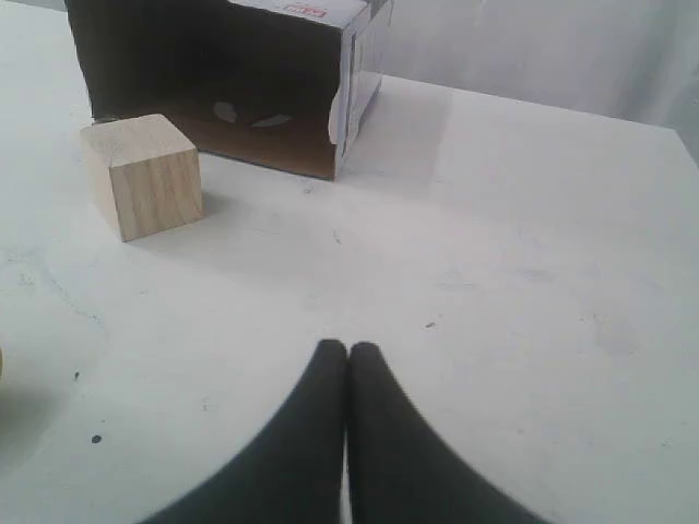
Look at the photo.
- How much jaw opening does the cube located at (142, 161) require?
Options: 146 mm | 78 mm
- 78 mm
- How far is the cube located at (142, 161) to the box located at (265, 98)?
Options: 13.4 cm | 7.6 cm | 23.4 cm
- 23.4 cm
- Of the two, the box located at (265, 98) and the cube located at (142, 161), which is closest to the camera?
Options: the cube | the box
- the cube
